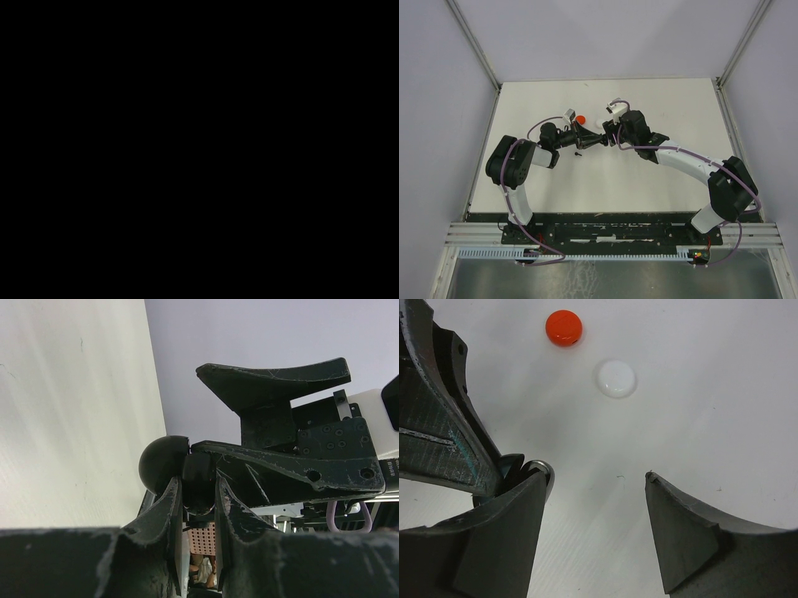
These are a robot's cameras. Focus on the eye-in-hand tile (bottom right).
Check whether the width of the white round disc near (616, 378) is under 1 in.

No.

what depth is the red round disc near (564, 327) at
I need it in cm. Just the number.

31.7

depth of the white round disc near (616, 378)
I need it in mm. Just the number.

306

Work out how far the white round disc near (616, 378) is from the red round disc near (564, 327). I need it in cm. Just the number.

9.8

